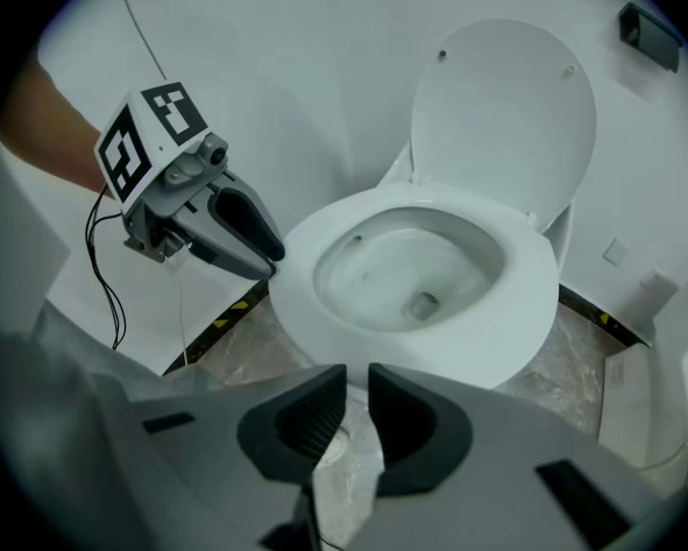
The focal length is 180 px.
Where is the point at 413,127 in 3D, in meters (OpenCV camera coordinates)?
(0.160, -0.351, 0.325)

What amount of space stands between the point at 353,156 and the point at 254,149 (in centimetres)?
52.0

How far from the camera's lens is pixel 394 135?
626mm

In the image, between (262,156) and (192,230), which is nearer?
(192,230)

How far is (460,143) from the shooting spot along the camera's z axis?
0.911 ft

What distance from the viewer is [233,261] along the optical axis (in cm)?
13.8

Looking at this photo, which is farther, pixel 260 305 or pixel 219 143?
pixel 260 305

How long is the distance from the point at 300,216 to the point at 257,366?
25.91 inches

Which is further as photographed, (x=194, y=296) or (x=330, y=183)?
(x=330, y=183)

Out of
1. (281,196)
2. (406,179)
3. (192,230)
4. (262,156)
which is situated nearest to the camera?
(192,230)

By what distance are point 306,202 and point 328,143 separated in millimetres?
306

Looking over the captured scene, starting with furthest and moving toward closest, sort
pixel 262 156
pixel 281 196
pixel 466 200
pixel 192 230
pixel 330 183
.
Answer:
pixel 330 183
pixel 281 196
pixel 262 156
pixel 466 200
pixel 192 230

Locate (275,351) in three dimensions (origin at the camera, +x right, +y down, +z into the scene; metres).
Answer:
(-0.254, 0.276, 0.595)

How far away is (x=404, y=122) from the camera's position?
55.8 cm

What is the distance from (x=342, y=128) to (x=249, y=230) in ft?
2.87

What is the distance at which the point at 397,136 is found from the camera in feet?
2.03

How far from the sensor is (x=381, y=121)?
0.62 meters

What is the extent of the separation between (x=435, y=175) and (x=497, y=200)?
15.2cm

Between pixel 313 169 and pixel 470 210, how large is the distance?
0.71 meters

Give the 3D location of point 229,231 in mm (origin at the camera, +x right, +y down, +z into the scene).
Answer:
(-103, -40, 142)

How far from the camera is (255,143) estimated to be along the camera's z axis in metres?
0.53

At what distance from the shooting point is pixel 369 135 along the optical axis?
27.62 inches

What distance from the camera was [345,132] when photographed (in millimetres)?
751
